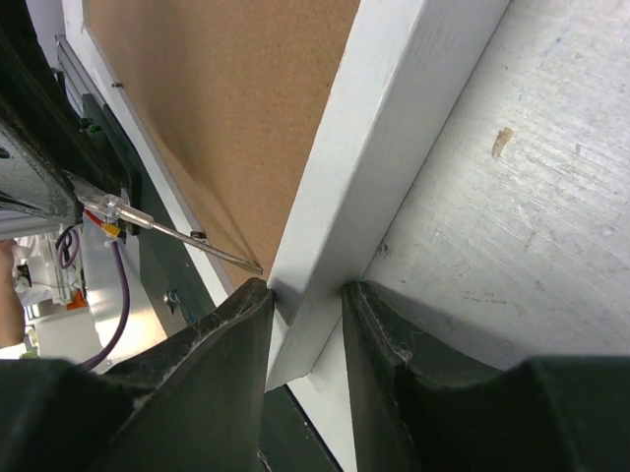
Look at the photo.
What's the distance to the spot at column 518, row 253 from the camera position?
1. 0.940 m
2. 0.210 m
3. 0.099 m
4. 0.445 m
3. 0.099 m
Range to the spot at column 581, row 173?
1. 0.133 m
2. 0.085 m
2. 0.085 m
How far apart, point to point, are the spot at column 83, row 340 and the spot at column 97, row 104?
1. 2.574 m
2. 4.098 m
1. 2.574 m
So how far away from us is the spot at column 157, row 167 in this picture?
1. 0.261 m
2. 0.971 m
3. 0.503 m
1. 0.261 m
